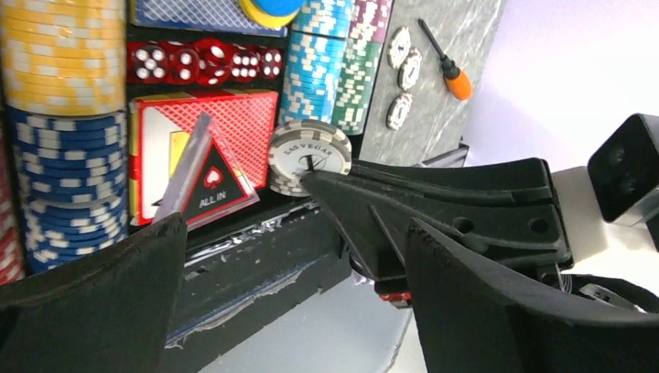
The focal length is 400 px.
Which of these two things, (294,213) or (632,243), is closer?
(632,243)

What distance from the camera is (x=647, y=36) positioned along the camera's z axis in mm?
546

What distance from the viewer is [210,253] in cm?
28.9

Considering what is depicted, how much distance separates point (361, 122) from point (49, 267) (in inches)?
8.36

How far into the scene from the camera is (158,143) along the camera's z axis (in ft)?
0.615

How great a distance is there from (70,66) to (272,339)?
0.352 meters

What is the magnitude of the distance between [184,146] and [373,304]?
1.720 feet

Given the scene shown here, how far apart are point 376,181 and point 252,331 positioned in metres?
0.243

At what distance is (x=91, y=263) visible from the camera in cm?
9.1

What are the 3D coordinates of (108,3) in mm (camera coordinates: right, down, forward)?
(-76, -63, 130)

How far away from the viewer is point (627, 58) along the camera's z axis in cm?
56.3

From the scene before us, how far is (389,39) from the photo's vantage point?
0.373 metres

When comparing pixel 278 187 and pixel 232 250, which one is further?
pixel 232 250

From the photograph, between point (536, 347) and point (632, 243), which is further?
point (632, 243)

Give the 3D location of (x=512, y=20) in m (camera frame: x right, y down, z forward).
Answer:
(0.293, -0.267, 0.638)

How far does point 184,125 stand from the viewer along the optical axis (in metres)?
0.196

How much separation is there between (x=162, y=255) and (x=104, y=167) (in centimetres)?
5.6

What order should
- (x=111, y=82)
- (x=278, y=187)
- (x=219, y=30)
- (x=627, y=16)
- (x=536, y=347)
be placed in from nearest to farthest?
(x=536, y=347), (x=111, y=82), (x=219, y=30), (x=278, y=187), (x=627, y=16)

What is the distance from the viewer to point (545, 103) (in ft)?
2.086

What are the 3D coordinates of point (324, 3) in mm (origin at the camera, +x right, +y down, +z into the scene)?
(-3, -104, 221)

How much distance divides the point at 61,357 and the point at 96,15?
0.110 m

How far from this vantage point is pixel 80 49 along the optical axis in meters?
0.127

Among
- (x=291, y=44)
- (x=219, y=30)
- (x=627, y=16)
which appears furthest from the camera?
(x=627, y=16)
